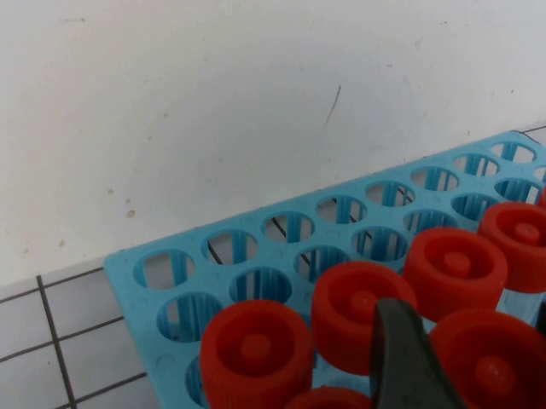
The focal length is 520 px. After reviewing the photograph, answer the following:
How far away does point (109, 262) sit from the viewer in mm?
236

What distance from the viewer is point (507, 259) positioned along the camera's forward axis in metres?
0.161

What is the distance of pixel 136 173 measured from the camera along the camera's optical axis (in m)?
0.295

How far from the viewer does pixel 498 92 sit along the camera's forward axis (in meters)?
0.418

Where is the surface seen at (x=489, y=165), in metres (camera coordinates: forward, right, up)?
(0.326, 0.134, 0.027)

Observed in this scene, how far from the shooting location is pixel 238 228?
269mm

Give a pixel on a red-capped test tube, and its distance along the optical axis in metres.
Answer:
[488,369], 0.114 metres

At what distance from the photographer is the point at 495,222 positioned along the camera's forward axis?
16.8cm

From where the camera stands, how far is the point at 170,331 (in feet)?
0.695

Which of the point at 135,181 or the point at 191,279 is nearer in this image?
the point at 191,279

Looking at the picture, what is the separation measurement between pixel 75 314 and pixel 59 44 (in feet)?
0.457

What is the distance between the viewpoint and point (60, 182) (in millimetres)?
276

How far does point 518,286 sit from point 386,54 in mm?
216

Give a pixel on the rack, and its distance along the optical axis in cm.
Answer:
[171, 298], 21.6 cm

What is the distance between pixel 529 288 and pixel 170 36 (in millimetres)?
199

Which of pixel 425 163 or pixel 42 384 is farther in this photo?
pixel 425 163

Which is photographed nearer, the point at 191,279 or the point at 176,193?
the point at 191,279

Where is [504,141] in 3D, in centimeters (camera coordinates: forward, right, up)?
(33.6, 14.8, 4.3)

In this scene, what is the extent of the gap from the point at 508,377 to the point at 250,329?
0.061 m
